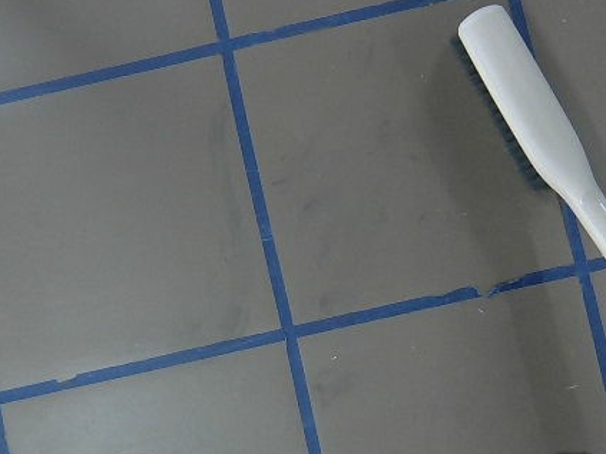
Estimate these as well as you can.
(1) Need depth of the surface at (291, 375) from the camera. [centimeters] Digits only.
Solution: 52.3
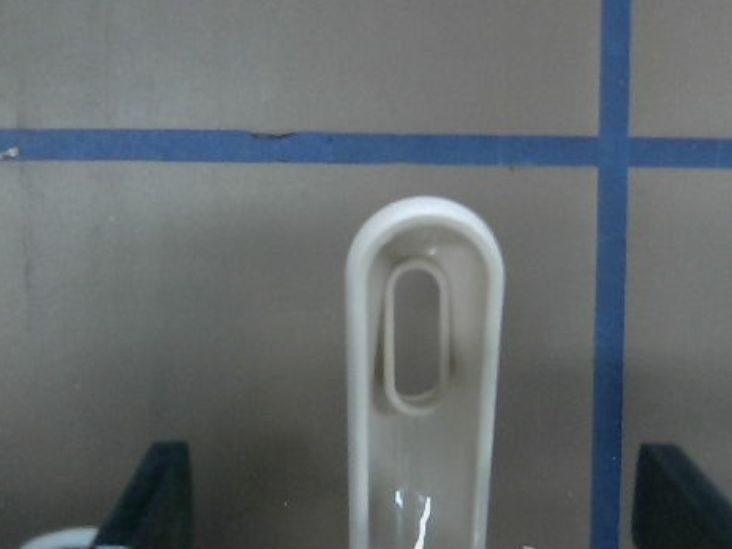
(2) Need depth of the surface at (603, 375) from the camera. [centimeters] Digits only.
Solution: 23.9
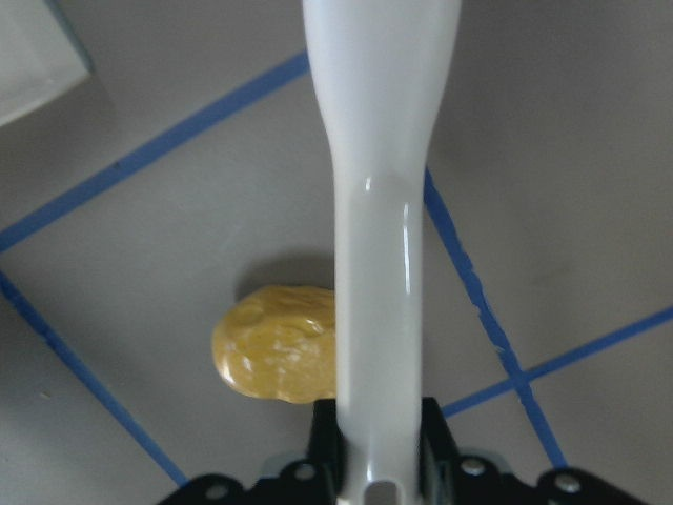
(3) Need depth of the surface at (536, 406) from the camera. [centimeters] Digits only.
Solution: 32.5
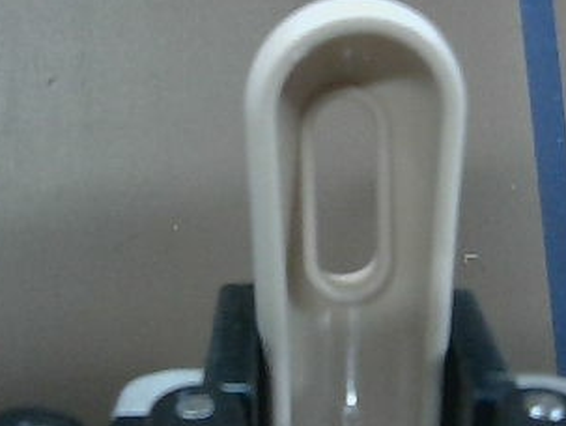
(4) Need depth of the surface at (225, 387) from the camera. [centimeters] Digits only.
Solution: 12.0
